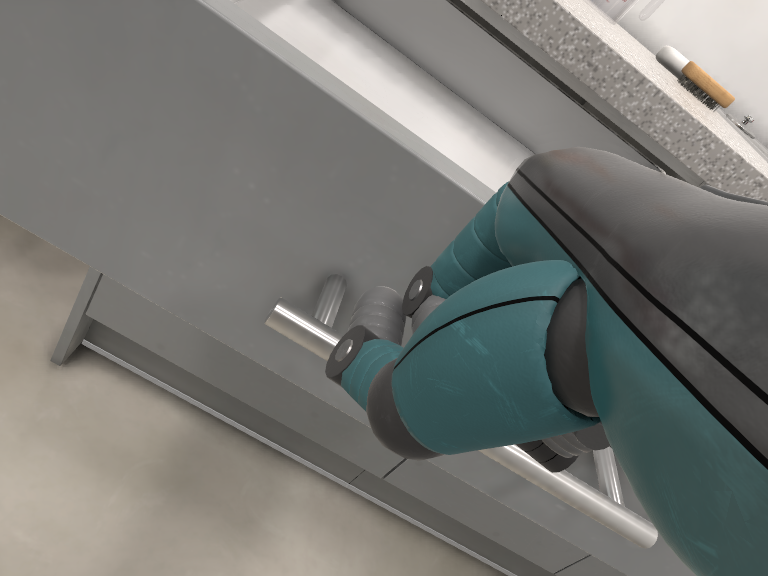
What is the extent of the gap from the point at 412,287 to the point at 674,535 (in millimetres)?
108

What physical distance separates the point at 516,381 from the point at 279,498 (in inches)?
42.75

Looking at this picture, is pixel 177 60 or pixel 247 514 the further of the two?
pixel 247 514

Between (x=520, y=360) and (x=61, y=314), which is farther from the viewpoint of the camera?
(x=61, y=314)

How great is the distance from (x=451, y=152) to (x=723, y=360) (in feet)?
1.718

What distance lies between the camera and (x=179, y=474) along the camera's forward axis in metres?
1.006

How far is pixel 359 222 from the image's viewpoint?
0.240 meters

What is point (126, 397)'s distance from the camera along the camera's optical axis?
1043 millimetres

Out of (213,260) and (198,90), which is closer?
(198,90)

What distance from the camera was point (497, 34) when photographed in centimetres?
112.2

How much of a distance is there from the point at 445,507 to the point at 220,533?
40.1 cm

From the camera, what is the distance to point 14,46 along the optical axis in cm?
21.9

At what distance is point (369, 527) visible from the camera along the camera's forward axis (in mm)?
1156

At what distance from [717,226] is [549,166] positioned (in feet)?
0.168

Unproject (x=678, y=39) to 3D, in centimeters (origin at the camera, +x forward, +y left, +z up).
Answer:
(109.8, -55.7, 47.0)

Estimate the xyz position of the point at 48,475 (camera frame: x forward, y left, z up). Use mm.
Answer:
(888, 513, -287)

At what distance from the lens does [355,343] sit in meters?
0.152

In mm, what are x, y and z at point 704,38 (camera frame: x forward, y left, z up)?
(1091, -602, 469)

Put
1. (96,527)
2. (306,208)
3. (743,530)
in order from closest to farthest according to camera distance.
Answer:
(743,530) < (306,208) < (96,527)

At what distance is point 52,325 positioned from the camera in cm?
105.3

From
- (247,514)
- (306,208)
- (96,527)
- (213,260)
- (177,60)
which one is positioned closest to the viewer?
(177,60)

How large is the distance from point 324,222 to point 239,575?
2.929 ft

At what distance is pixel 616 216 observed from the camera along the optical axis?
3.49 inches
